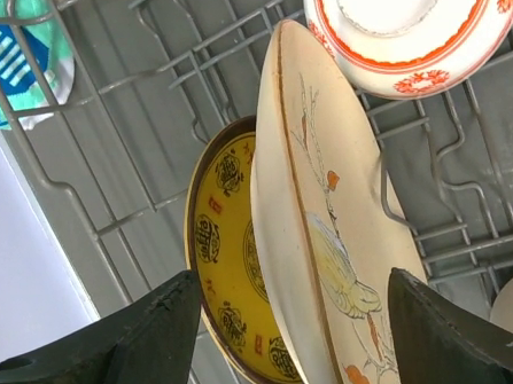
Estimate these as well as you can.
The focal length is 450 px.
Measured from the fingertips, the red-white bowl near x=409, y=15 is 13 centimetres away.
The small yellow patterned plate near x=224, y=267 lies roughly 7 centimetres from the fingertips.
